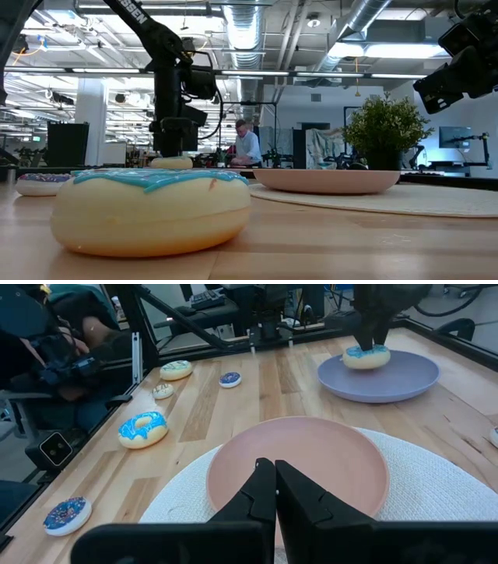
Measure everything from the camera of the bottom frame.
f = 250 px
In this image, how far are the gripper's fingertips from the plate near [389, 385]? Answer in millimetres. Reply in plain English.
About 408 millimeters from the plate near [389, 385].
